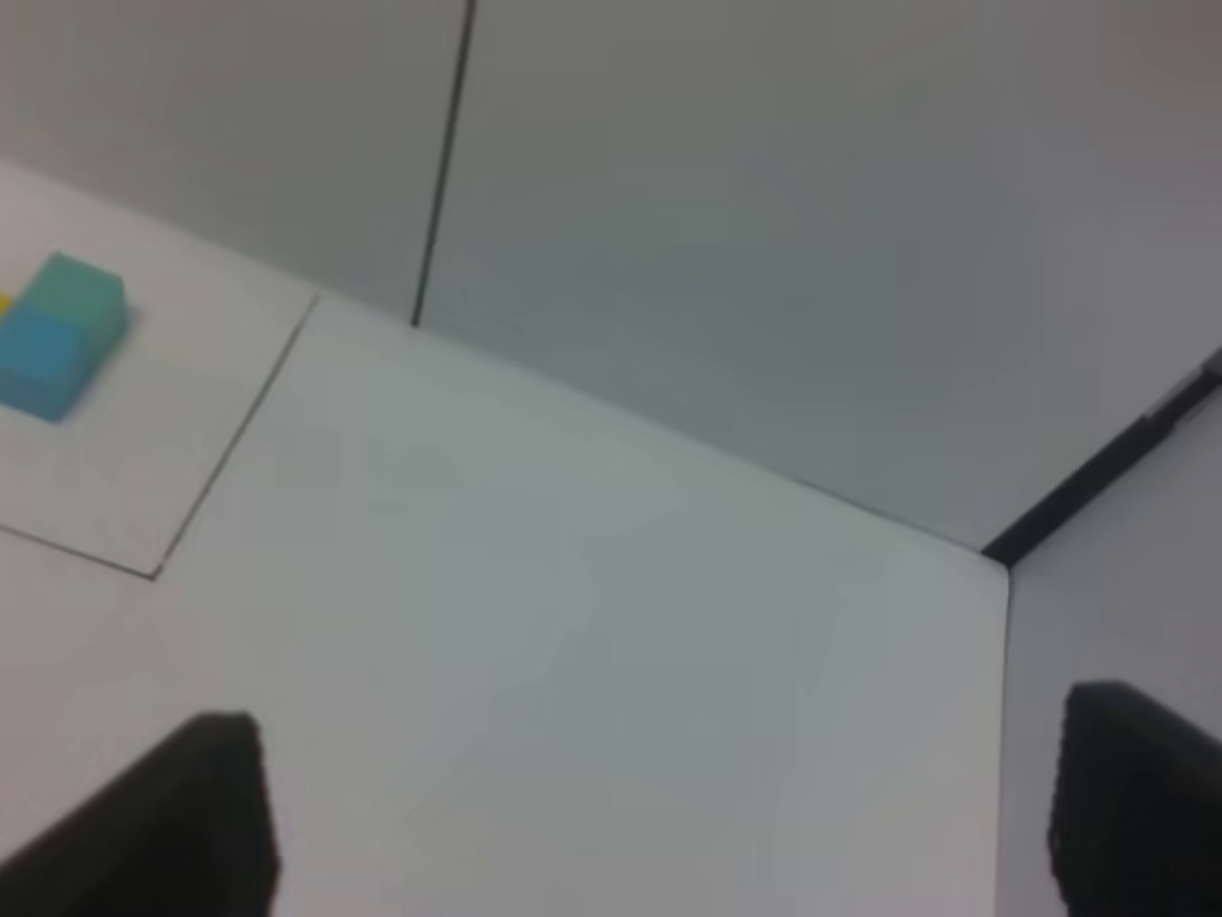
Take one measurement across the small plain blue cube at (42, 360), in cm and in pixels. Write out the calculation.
Real size ≈ 5.2 cm
Opposite edges: (27, 412), (55, 318)
Size in pixels = √((55 − 27)² + (412 − 318)²) = 98 px
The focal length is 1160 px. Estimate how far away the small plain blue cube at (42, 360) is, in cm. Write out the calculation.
Distance = focal length × real size ÷ size in pixels = 1160 × 5.2 ÷ 98 = 61.6 cm
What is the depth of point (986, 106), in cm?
53.0
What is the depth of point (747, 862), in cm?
61.1
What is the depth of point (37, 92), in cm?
66.3
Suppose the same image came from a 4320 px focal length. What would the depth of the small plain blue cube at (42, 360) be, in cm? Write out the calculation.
Distance = focal length × real size ÷ size in pixels = 4320 × 5.2 ÷ 98 = 229.2 cm
